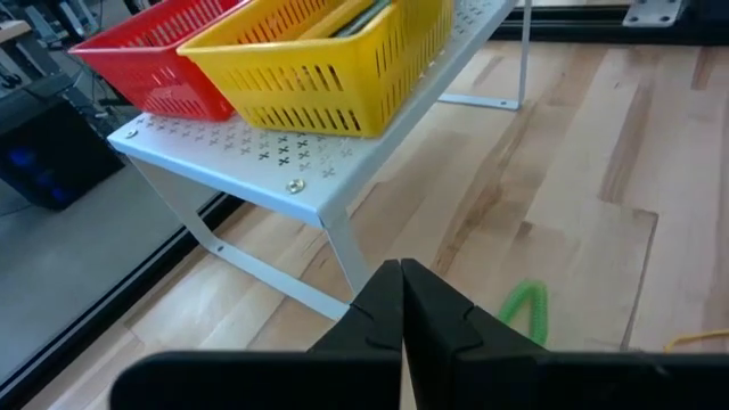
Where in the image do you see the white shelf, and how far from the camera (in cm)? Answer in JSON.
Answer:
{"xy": [275, 174], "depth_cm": 18.9}

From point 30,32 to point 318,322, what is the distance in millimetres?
2908

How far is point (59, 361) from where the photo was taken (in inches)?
11.92

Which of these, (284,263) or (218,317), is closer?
(218,317)

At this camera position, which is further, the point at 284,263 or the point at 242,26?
the point at 284,263

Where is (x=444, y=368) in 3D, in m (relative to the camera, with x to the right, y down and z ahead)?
(0.014, 0.028, 0.065)

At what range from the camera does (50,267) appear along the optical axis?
1.811 meters

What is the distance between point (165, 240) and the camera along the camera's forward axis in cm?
36.3

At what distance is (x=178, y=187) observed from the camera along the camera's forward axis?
332mm

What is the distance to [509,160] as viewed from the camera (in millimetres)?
359

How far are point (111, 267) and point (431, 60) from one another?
194.6cm

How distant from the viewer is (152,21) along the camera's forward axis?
286mm

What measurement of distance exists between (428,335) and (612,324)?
0.218 meters

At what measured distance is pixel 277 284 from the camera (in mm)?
316

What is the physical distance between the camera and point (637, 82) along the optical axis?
39.5 cm

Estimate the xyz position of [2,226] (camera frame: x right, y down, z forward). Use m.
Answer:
(-2.186, 0.102, 2.190)

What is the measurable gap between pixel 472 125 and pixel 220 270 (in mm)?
302
